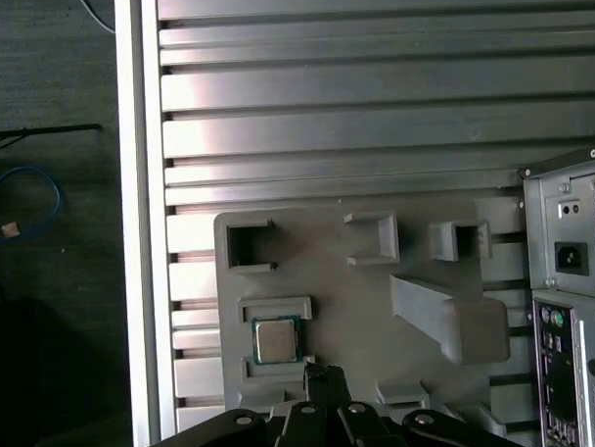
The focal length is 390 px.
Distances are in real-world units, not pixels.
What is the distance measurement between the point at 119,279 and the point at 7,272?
0.342 meters

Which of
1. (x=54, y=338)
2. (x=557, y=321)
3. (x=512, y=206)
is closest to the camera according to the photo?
(x=557, y=321)

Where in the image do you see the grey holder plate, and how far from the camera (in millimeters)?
[333, 300], 316 millimeters

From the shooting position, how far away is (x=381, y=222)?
306mm

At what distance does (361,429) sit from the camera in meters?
0.100

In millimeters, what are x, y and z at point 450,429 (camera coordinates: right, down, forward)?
(40, 54, 100)

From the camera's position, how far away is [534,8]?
33.2 cm

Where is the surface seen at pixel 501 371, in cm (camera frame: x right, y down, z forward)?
(17.2, 12.4, 32.0)

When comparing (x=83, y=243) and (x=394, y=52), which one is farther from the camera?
(x=83, y=243)

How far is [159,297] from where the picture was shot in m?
0.323

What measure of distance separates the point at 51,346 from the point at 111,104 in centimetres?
74.7

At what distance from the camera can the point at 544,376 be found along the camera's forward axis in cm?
29.9

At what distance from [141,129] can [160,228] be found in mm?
86

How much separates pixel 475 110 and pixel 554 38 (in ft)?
0.313

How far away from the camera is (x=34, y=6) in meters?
1.197

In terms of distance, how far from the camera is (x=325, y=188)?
1.070 feet

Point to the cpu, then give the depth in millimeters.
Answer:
(275, 340), 300 millimeters

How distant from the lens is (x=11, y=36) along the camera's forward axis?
1.192 metres

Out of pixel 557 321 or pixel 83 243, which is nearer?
pixel 557 321
